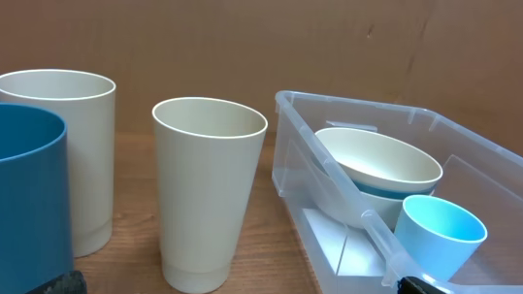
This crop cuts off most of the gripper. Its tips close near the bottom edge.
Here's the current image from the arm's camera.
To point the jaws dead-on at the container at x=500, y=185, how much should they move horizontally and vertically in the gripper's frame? 320 mm to the right and 110 mm down
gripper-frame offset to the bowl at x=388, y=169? 220 mm to the right, 129 mm down and 363 mm forward
